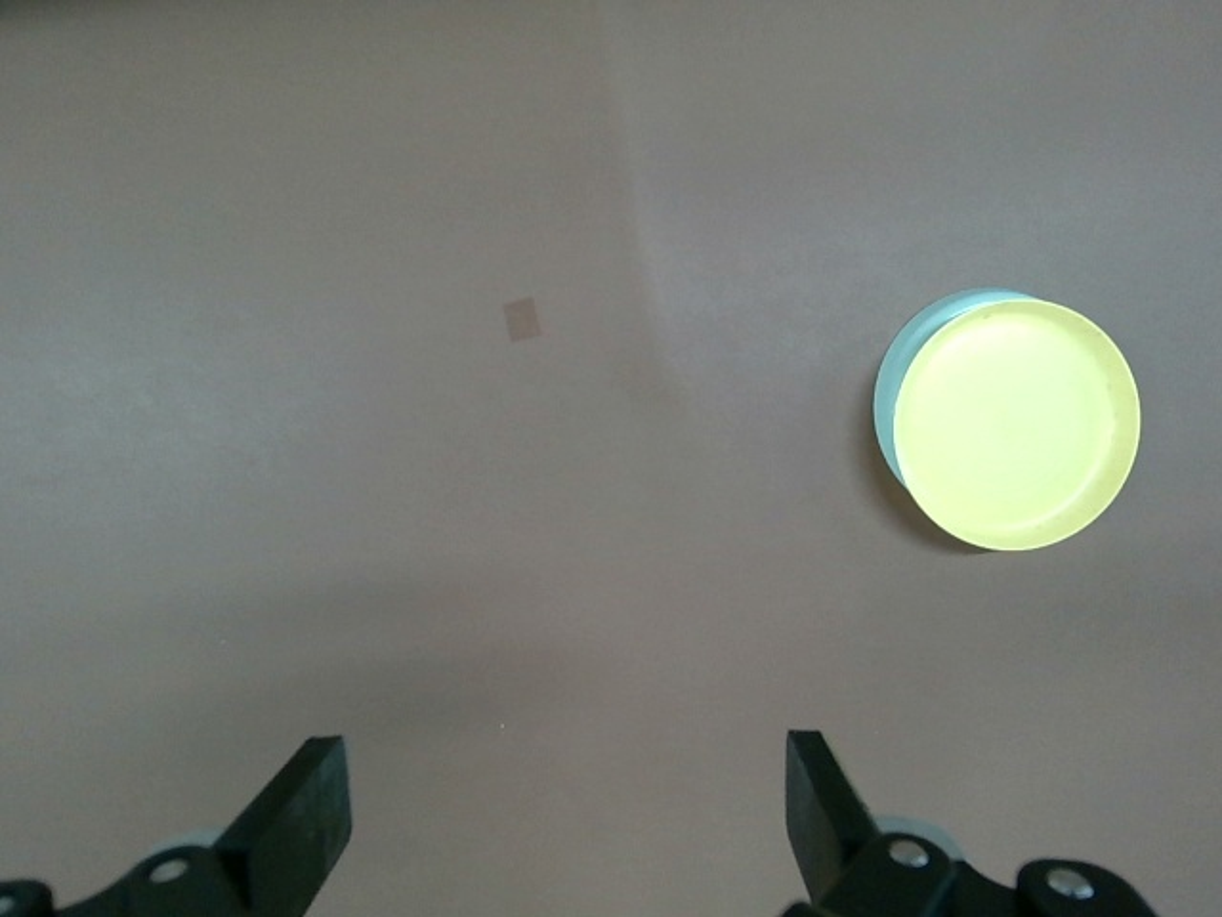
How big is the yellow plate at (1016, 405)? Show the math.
Physical size: about 18.7 cm
Edge pixels: (1017, 300), (1017, 549)
Apparent size = 549 - 300 = 249 px
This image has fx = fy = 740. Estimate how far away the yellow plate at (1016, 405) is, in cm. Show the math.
Depth = focal length * physical size / apparent size = 740 * 18.7 / 249 = 55.6 cm
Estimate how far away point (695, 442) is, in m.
0.571
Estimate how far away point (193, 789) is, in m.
0.581
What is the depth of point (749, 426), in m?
0.571
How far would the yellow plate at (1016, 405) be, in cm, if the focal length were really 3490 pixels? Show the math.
Depth = focal length * physical size / apparent size = 3490 * 18.7 / 249 = 262.1 cm
